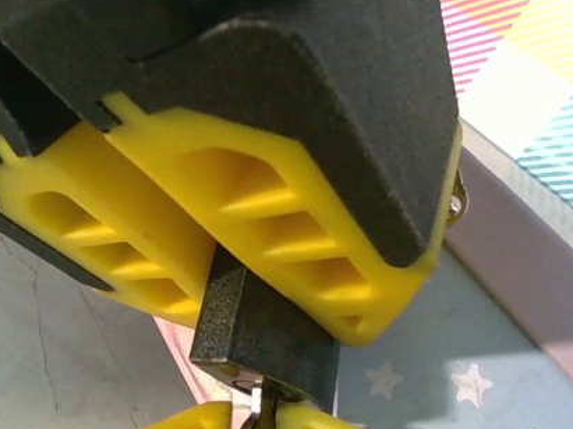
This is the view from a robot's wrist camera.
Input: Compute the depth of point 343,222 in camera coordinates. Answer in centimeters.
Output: I'd say 6.1 cm.
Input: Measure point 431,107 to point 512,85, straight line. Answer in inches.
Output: I get 21.3 in.
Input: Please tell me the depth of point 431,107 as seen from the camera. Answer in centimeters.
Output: Approximately 7.1 cm.
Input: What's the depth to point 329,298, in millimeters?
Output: The depth is 79 mm.
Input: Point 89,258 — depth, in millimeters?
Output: About 79 mm from the camera.
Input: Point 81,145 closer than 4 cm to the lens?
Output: No
